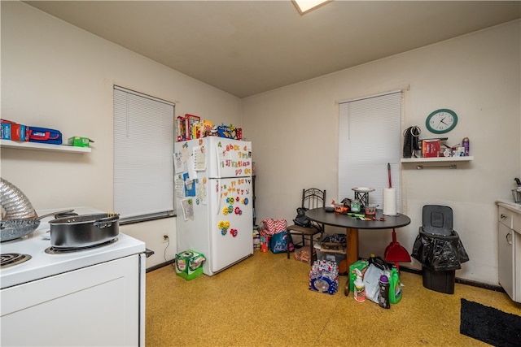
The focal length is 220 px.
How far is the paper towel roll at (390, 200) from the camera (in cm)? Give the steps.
Endpoints: (389, 187), (390, 215)
Actual span ≈ 31.6 cm
Span in pixels = √((390 - 389)² + (215 - 187)²) = 28 px
Distance = focal length × actual span / span in pixels = 220 × 31.6 / 28 = 248.3 cm
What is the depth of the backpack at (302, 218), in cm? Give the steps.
Endpoints: (302, 207), (302, 226)
Actual span ≈ 28.9 cm
Span in pixels = 226 - 207 = 19 px
Distance = focal length × actual span / span in pixels = 220 × 28.9 / 19 = 334.6 cm
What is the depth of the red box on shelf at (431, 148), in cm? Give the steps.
Endpoints: (421, 148), (440, 148)
Actual span ≈ 21.4 cm
Span in pixels = 440 - 421 = 19 px
Distance = focal length × actual span / span in pixels = 220 × 21.4 / 19 = 247.8 cm
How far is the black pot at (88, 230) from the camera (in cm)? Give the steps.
Endpoints: (50, 234), (119, 227)
Actual span ≈ 31.1 cm
Span in pixels = √((119 - 50)² + (234 - 227)²) = 69 px
Distance = focal length × actual span / span in pixels = 220 × 31.1 / 69 = 99.2 cm
